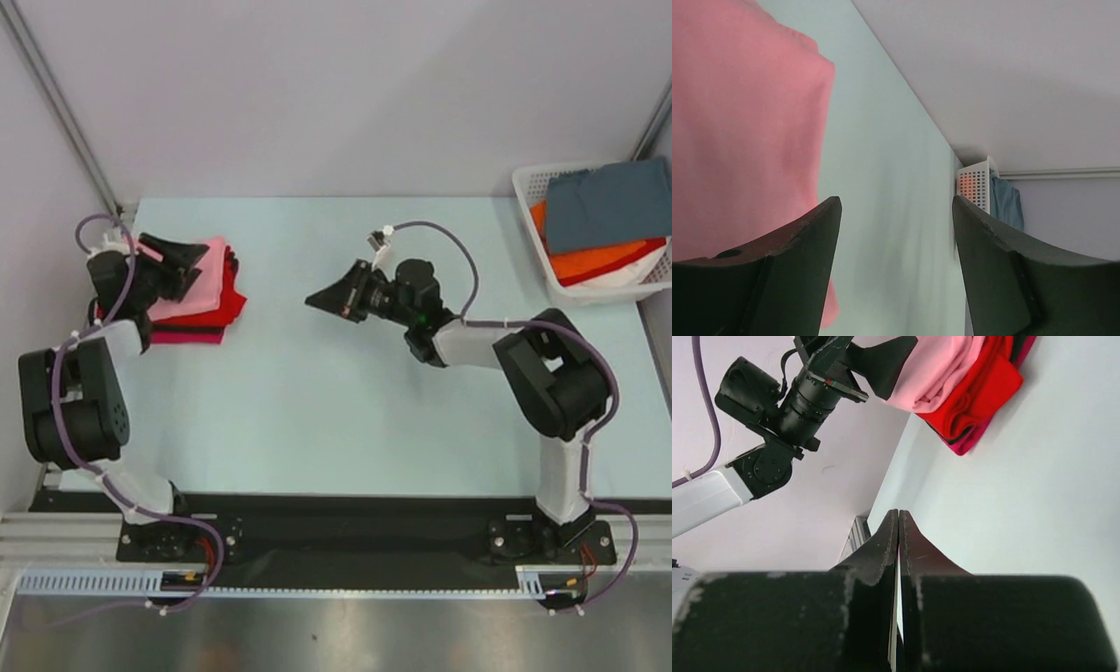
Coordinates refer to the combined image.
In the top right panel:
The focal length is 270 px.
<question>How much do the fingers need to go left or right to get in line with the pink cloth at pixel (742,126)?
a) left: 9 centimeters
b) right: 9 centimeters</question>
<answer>a</answer>
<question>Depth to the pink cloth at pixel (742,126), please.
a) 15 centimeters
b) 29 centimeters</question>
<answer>a</answer>
